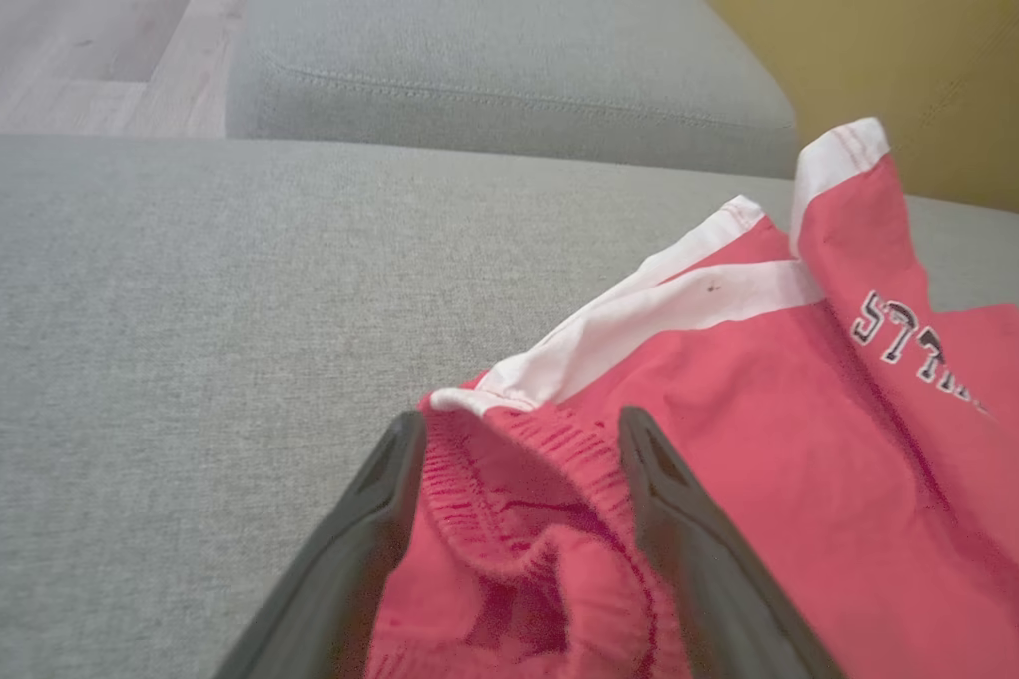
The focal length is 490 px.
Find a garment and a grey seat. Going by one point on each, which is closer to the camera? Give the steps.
Garment: pixel (885, 461), depth ≈ 15.9 cm
Grey seat: pixel (610, 81), depth ≈ 42.3 cm
Depths: 15.9 < 42.3
Closer: garment
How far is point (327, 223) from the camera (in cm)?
21.1
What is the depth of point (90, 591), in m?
0.116
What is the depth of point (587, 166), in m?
0.300
